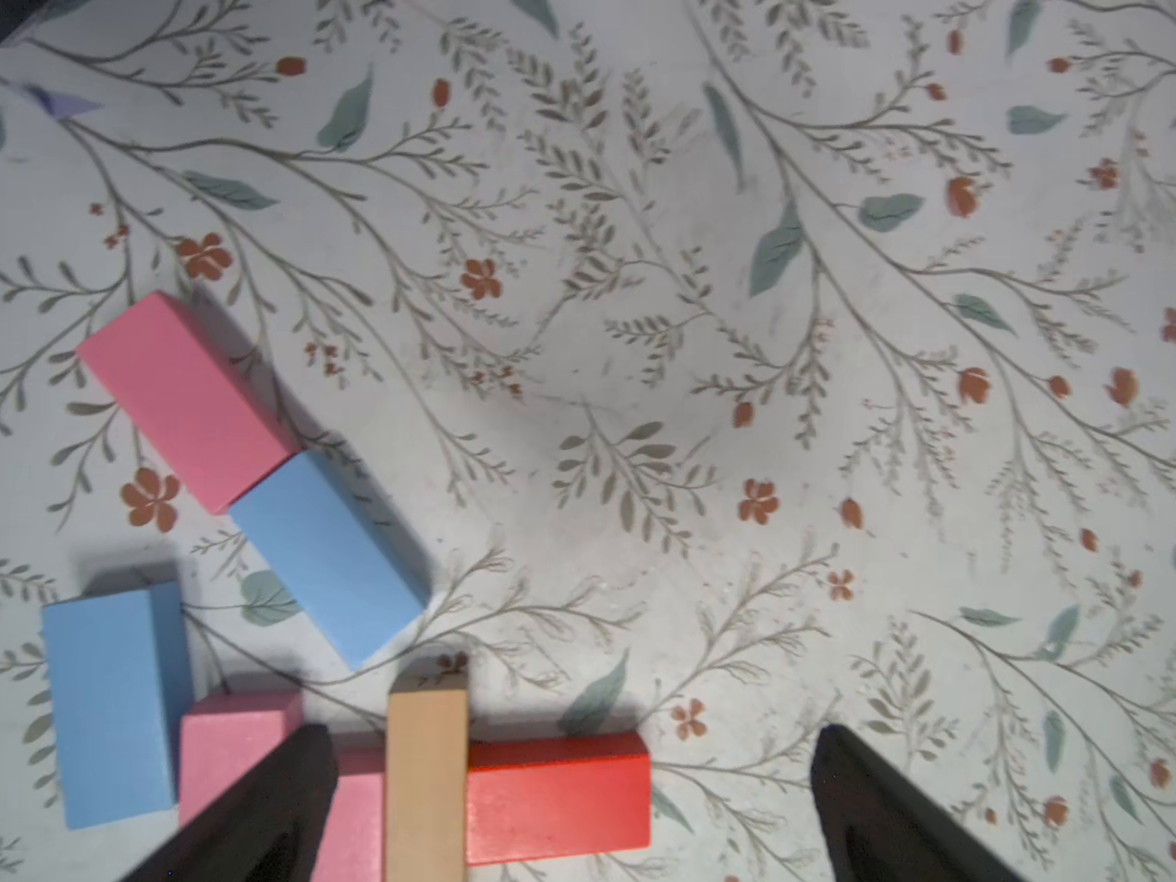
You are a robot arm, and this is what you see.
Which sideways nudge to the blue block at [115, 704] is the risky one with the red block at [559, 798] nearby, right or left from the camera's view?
Right
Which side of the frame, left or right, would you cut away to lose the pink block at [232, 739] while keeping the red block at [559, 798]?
Left
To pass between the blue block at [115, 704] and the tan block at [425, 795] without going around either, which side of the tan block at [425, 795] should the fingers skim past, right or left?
Left
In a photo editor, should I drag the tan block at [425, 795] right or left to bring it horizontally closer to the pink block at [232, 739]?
Left
